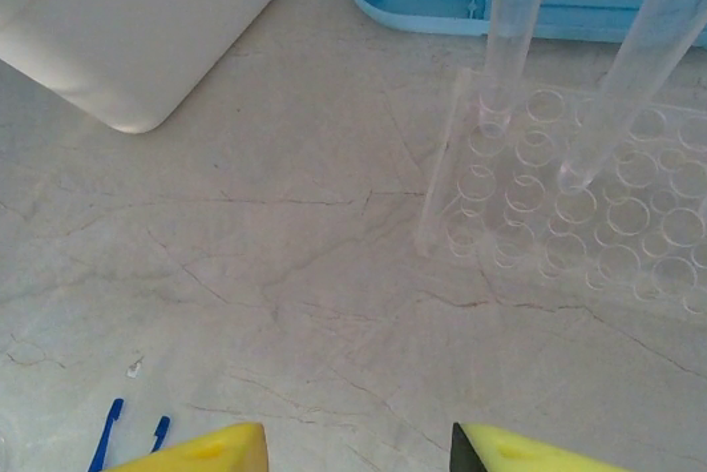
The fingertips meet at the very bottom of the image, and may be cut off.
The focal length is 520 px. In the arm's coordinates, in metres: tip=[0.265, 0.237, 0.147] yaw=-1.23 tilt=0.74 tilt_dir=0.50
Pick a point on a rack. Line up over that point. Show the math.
Rack: pixel (610, 218)
Where the gripper would land: (404, 419)
Gap right in the image: about 0.091 m
Gap up in the image: about 0.082 m
Image right, in the arm's axes = (cos(yaw), sin(yaw)) = (cos(-1.23), sin(-1.23)) = (0.334, -0.942)
Image up, in the arm's axes = (-sin(yaw), cos(yaw)) = (0.942, 0.334)
Move = gap right * image right + gap up * image up = 0.091 * (0.334, -0.942) + 0.082 * (0.942, 0.334) = (0.108, -0.058) m
New position = tip + move = (0.265, 0.237) + (0.108, -0.058) = (0.373, 0.179) m
Length of the move = sqrt(0.108^2 + (-0.058)^2) = 0.123 m
Lined up before the move (within 0.02 m)? 0.123 >= 0.02, so no
